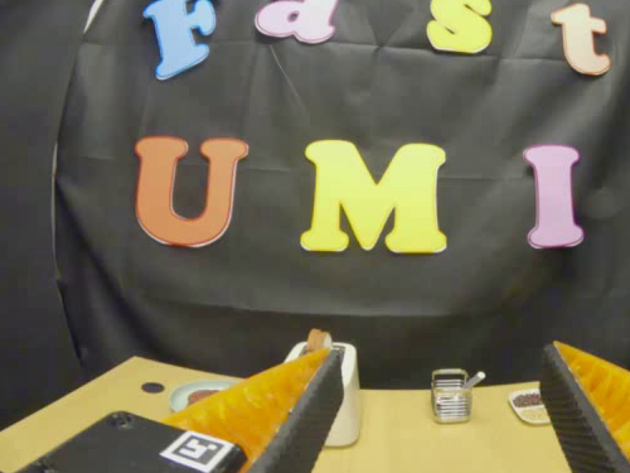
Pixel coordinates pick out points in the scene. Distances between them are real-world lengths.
The spot at pixel x=618, y=102 and the spot at pixel x=594, y=439 sit about 123 cm from each other.
The distance from the spot at pixel x=589, y=245 to the spot at pixel x=296, y=61 is 96 cm.
The estimated depth of the spot at pixel x=296, y=61 from the camera is 102 cm.
The spot at pixel x=618, y=102 sits 88 cm from the camera.
As the crow flies, the spot at pixel x=122, y=96 to the spot at pixel x=597, y=221 is 141 cm.
Between the spot at pixel x=594, y=439 and the spot at pixel x=589, y=245, the one closer to the camera is the spot at pixel x=594, y=439.
The camera sees the spot at pixel x=122, y=96 at a depth of 108 cm.
In this image, the depth of the spot at pixel x=597, y=221 is roughly 89 cm.
